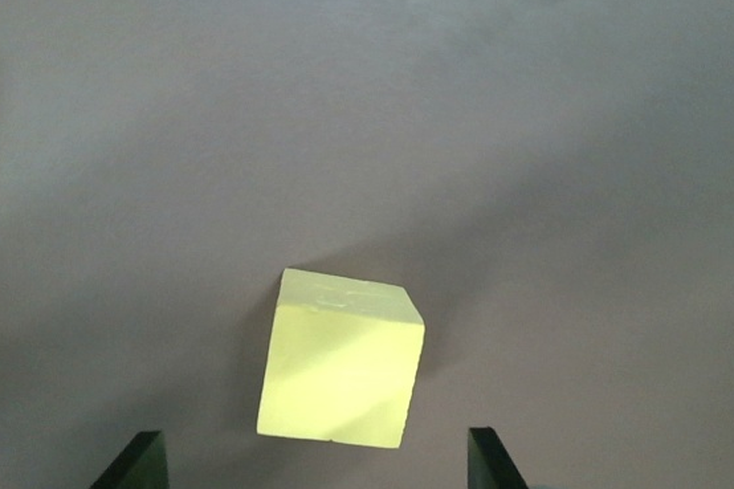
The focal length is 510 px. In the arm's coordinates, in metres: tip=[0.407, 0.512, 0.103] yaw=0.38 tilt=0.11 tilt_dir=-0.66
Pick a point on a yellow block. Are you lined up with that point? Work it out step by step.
Yellow block: pixel (346, 334)
Where the gripper would land: (317, 377)
Gap right in the image ≈ 0.012 m
Gap up in the image ≈ 0.018 m
Image right, in the arm's axes = (cos(yaw), sin(yaw)) = (cos(0.38), sin(0.38)) = (0.929, 0.371)
Image up, in the arm's axes = (-sin(yaw), cos(yaw)) = (-0.371, 0.929)
Move = gap right × image right + gap up × image up = 0.012 × (0.929, 0.371) + 0.018 × (-0.371, 0.929) = (0.004, 0.021) m
Goal = tip + move = (0.407, 0.512) + (0.004, 0.021) = (0.411, 0.533) m
Length of the move = √(0.004² + 0.021²) = 0.021 m
Lined up (within 0.02 m)? 0.021 ≥ 0.02, so no
